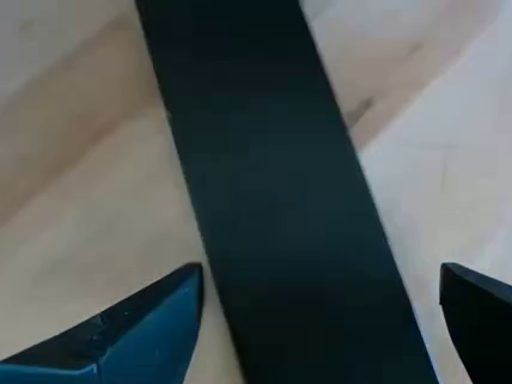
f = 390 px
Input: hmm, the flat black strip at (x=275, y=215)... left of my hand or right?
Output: left
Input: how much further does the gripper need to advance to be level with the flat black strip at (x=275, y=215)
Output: 0.017 metres
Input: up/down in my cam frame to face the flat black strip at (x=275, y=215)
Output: up
